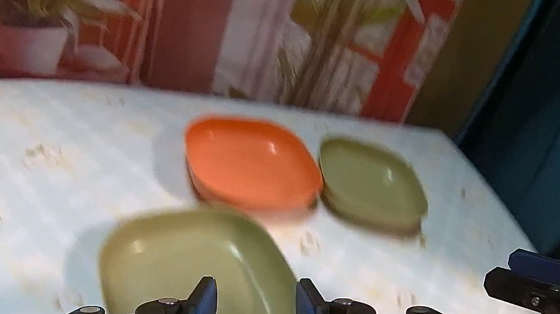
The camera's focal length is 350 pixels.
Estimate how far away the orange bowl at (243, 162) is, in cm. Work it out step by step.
Physical span ≈ 13.4 cm
Opposite edges: (187, 161), (317, 165)
Span in the image = √((317 - 187)² + (165 - 161)²) = 130 px
Distance from the camera = focal length · physical span / span in the image = 350 · 13.4 / 130 = 36.1 cm
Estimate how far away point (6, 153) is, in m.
0.296
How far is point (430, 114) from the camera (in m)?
0.644
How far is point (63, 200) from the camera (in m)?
0.280
